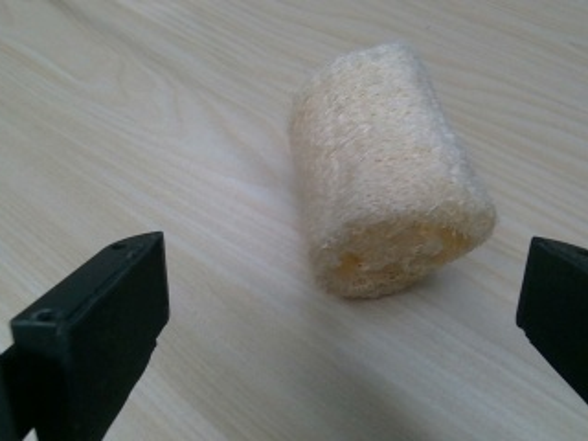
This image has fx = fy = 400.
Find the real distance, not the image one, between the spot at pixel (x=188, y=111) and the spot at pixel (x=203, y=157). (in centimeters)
approx. 3.2 cm
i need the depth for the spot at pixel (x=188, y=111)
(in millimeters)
approx. 211 mm
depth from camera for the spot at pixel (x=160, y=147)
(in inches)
approx. 7.8 in
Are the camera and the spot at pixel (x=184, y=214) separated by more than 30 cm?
no
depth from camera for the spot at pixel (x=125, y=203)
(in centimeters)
approx. 18.3 cm
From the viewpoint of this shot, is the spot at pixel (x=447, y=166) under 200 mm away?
yes
